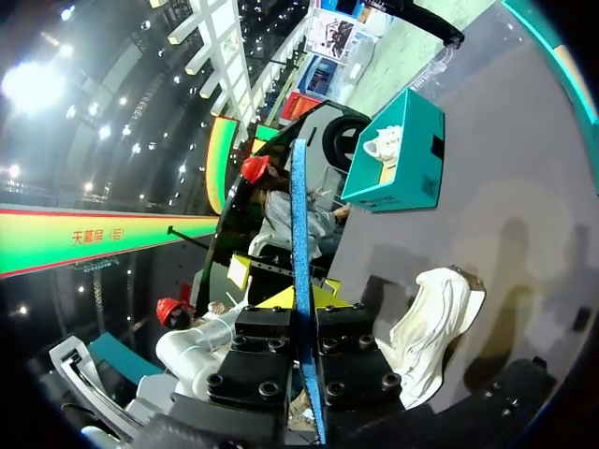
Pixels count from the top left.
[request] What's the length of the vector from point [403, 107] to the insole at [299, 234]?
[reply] It comes to 59.0 centimeters.
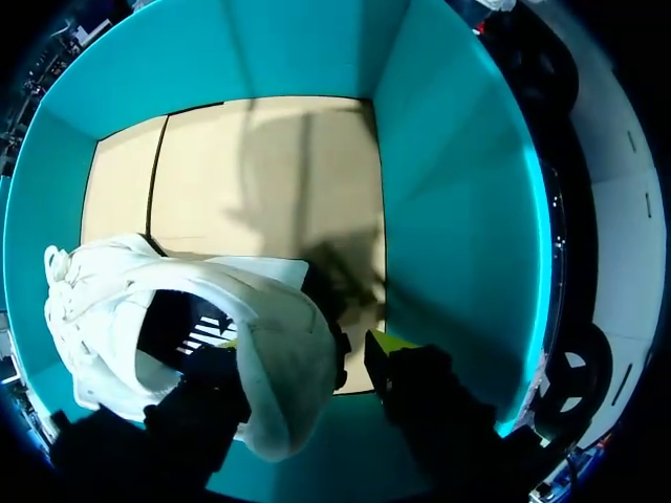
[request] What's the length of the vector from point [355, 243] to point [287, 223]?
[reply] It comes to 5.5 centimeters.
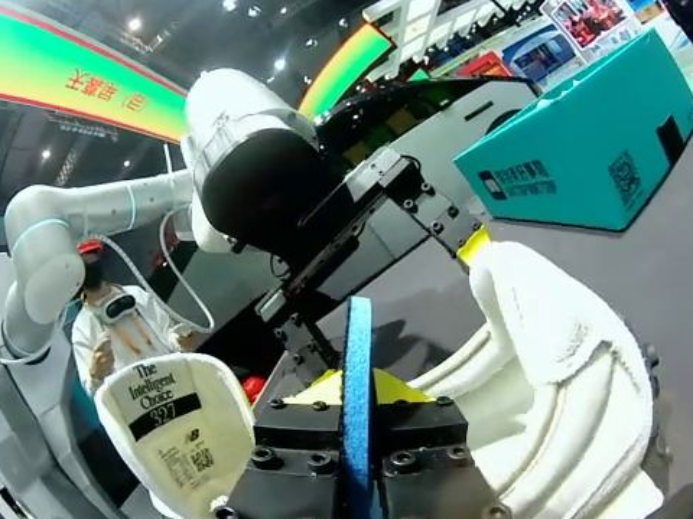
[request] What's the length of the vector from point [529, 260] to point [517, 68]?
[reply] It comes to 763.0 centimeters.
